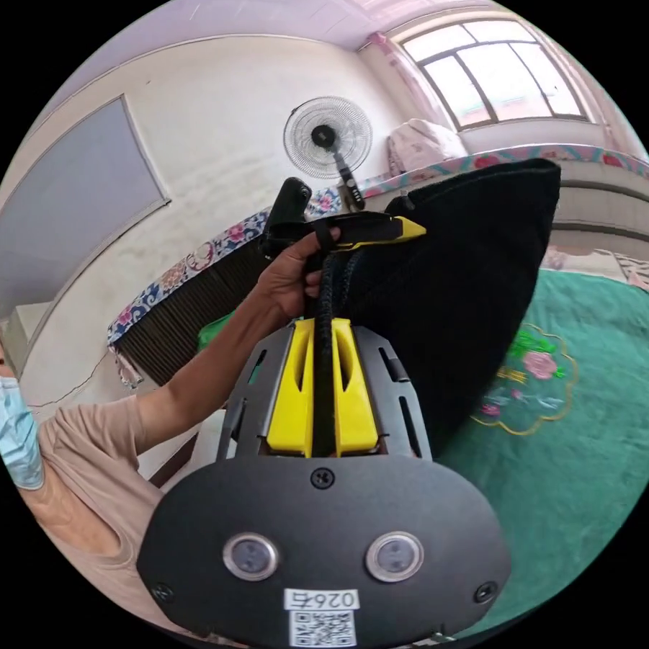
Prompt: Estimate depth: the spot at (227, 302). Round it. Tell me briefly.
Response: The camera is 113 cm from the spot at (227, 302).

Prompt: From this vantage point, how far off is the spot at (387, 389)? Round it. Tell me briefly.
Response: That's 7 cm.

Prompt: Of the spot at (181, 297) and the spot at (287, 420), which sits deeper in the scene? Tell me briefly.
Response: The spot at (181, 297) is further away.

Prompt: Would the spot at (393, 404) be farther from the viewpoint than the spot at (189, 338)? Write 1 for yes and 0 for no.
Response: 0

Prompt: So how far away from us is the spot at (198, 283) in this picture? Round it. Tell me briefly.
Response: Looks like 102 cm.

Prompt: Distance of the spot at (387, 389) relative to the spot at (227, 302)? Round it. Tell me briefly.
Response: 123 cm or so.

